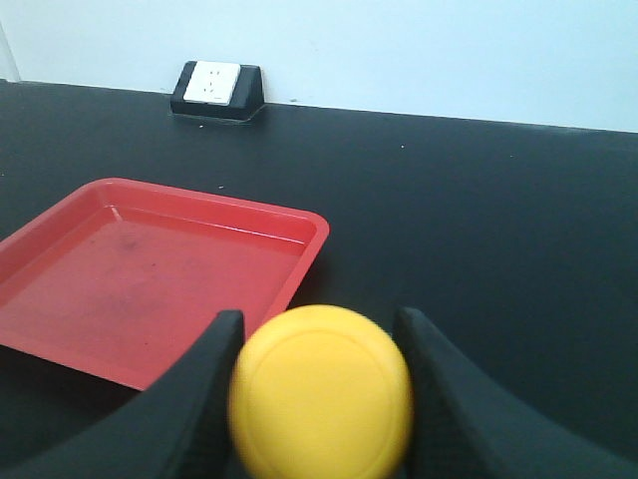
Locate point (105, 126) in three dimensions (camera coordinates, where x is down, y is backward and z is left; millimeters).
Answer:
(-170, -868, 372)

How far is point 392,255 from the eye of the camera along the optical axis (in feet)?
1.803

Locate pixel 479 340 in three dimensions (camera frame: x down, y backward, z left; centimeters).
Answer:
(10.6, -44.7, -14.6)

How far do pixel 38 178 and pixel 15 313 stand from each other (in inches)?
11.77

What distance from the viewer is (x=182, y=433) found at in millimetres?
71

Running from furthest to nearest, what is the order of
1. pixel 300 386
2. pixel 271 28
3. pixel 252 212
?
pixel 271 28
pixel 252 212
pixel 300 386

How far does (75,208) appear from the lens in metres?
0.607

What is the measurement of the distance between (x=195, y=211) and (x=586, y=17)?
0.614 meters

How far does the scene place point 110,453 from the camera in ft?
0.217

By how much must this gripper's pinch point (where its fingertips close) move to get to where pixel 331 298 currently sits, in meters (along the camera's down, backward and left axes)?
(0.046, -0.376, -0.013)

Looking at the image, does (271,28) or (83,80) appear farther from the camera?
(83,80)

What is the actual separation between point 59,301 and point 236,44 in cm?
57.2

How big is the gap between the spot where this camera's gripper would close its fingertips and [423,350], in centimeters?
3.1

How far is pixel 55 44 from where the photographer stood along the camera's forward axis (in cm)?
100.9

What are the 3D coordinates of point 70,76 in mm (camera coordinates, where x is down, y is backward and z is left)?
(-310, -1043, 520)

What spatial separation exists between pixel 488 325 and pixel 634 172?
392 millimetres

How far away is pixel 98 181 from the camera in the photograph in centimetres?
64.2

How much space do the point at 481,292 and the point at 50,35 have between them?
38.39 inches

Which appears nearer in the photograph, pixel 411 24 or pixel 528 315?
pixel 528 315

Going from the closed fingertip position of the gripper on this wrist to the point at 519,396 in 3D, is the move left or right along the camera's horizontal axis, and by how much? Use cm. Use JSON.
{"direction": "right", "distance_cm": 16.2}

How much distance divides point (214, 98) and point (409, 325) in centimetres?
82.5

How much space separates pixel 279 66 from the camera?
89.1 cm

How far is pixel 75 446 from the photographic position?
0.069 meters

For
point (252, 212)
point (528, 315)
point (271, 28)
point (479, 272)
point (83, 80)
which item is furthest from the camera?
point (83, 80)

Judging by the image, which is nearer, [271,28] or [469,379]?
[469,379]

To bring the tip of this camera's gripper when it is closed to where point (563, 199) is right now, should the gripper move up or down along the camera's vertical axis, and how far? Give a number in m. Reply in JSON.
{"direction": "up", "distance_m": 0.061}

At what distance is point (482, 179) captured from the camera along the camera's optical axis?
68.0cm
